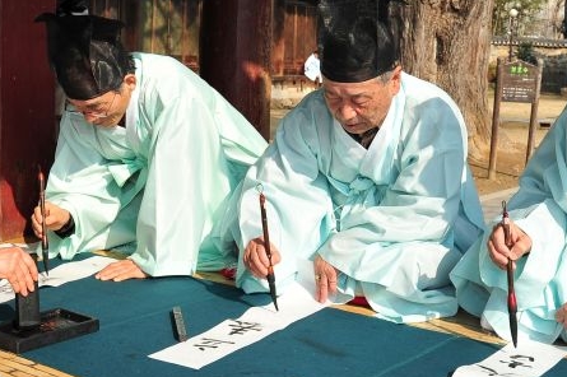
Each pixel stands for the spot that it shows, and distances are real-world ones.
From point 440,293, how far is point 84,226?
1.92 m

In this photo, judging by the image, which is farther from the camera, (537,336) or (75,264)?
(75,264)

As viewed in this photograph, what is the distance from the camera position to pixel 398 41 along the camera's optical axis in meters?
4.55

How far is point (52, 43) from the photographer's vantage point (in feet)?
15.8

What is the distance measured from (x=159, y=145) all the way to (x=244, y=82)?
1.88 meters

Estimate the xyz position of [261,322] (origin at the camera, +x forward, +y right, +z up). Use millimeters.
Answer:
(4352, -93, -567)

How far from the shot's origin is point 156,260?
198 inches

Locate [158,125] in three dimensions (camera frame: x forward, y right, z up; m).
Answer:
(5.12, -0.62, 0.31)

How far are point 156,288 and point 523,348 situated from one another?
5.62 feet

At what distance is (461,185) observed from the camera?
15.4 feet

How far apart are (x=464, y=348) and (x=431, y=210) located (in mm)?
715

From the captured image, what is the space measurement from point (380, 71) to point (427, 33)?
311 inches

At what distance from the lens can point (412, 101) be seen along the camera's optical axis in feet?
15.4

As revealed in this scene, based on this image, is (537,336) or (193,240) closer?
(537,336)

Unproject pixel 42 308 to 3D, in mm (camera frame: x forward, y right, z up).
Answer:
(4455, -1057, -529)

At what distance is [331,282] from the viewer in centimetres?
465

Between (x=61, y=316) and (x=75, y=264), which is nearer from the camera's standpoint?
(x=61, y=316)

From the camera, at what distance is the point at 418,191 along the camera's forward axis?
4629 mm

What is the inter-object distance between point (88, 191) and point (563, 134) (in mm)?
2402

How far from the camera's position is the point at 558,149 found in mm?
4338

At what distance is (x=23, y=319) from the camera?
13.0ft
